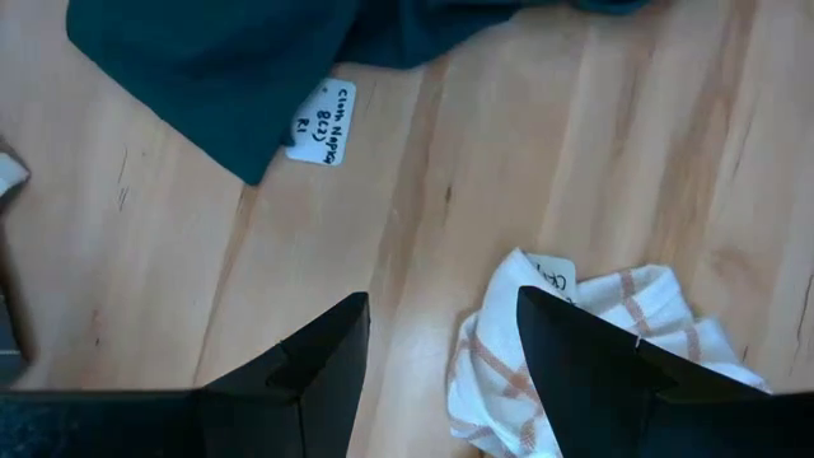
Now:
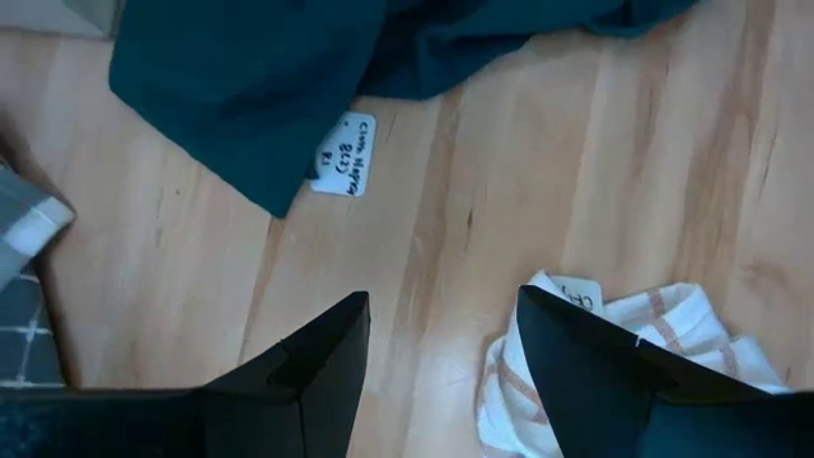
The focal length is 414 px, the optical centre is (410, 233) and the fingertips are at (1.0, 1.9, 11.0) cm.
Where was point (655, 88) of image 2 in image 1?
[639, 69]
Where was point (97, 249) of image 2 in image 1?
[53, 211]
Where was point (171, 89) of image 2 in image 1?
[135, 41]
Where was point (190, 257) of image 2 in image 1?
[155, 222]
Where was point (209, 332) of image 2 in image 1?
[175, 301]
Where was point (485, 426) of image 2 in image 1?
[454, 401]
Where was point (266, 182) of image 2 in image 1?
[238, 147]
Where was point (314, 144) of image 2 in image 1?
[292, 109]
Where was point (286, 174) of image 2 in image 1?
[261, 140]
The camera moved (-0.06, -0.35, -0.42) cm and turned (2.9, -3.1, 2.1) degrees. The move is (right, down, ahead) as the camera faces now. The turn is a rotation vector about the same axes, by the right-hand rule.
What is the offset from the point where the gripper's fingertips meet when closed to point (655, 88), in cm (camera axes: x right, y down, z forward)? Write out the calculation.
Same point in image 1: (639, 69)
Lens distortion: small
Corrected for the turn = (639, 69) rotated by (-2.9, 3.1, -2.1) degrees = (658, 79)
Disparity in y = 79 − 88 = -9 px, too small to triangulate
Depth ≈ 23.7 cm
Right of the camera ≈ 14.3 cm
Down from the camera ≈ -8.4 cm
Offset = (right, down, depth) − fingertips = (14.3, -8.4, 23.7) − (1.0, 1.9, 11.0) = (13.3, -10.3, 12.7) cm
Between the fingers? no
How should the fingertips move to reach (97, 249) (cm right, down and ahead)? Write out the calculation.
Same point in image 1: (53, 211)
Lens distortion: small
Corrected for the turn = (53, 211) rotated by (-2.9, 3.1, -2.1) degrees = (90, 245)
Disparity in x = 90 − 97 = -7 px, too small to triangulate
Depth ≈ 25.9 cm
Right of the camera ≈ -19.9 cm
Down from the camera ≈ 1.1 cm
Offset = (right, down, depth) − fingertips = (-19.9, 1.1, 25.9) − (1.0, 1.9, 11.0) = (-20.9, -0.8, 14.9) cm
Between the fingers? no
